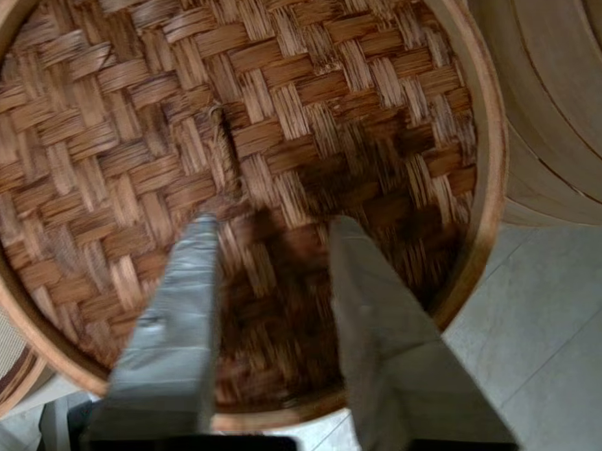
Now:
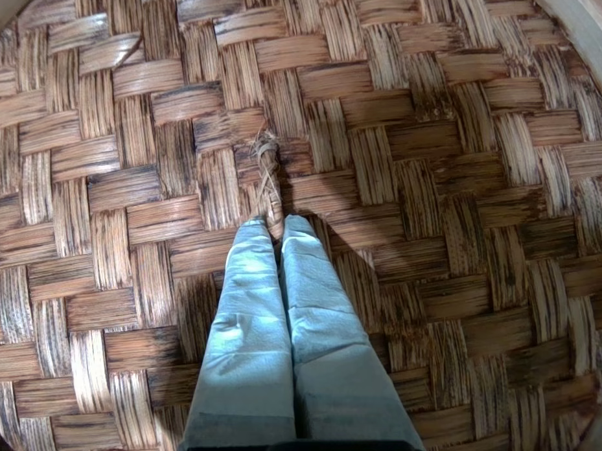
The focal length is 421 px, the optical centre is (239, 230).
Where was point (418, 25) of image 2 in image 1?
[308, 3]
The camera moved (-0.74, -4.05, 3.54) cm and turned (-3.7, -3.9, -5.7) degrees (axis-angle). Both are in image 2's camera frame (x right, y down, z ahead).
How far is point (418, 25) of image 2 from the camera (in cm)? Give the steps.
In image 1: (308, 3)
Lens distortion: small
With the camera's turn undone = (308, 3) rotated by (3.7, 3.9, 5.7) degrees = (366, -27)
Parallax in x = 366 - 418 = -52 px
Pixels from centre = 366 - 239 = 127 px
Depth = (focal length × move right - pixels from centre × move ahead) / parallax = (421 × (-0.74) - 127 × 3.54) / (-52) = (-311.54 - 449.58) / (-52) = -761.12 / (-52) = 14.6 cm
